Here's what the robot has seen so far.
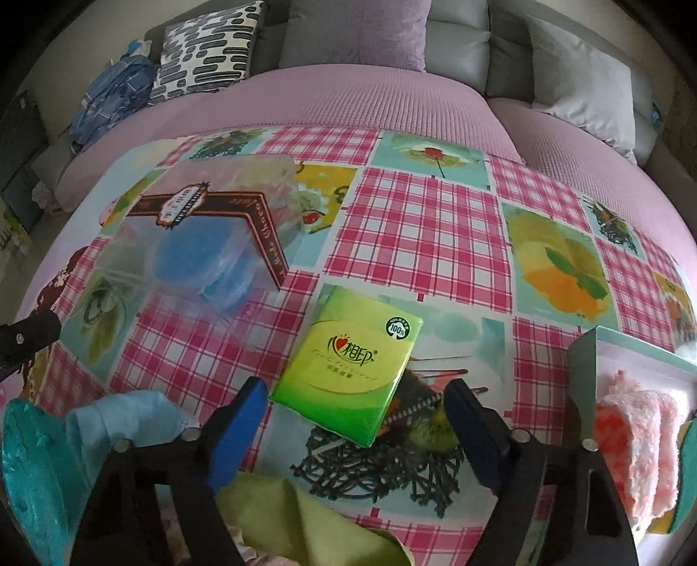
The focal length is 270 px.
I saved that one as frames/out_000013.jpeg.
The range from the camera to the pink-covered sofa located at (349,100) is thirty-three centimetres.
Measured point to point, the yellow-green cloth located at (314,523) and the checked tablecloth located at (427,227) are nineteen centimetres apart.
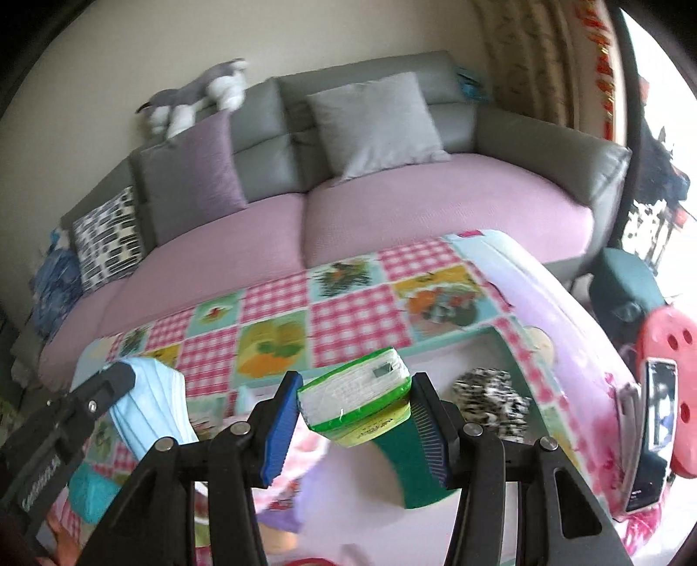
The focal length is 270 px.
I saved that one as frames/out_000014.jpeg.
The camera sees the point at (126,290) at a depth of sixty-seven centimetres.
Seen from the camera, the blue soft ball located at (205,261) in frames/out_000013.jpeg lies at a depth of eleven centimetres.
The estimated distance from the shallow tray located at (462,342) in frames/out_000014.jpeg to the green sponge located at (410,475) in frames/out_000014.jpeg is fifteen centimetres.
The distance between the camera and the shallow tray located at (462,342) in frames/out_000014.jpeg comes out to twenty-seven centimetres.
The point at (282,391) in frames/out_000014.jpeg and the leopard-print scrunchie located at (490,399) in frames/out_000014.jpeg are eighteen centimetres apart.
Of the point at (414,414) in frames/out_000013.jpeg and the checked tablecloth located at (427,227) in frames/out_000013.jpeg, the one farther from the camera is the checked tablecloth located at (427,227) in frames/out_000013.jpeg.
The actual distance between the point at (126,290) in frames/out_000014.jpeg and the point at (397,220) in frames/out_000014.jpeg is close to eighty-eight centimetres.
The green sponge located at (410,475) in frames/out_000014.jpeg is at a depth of eighteen centimetres.
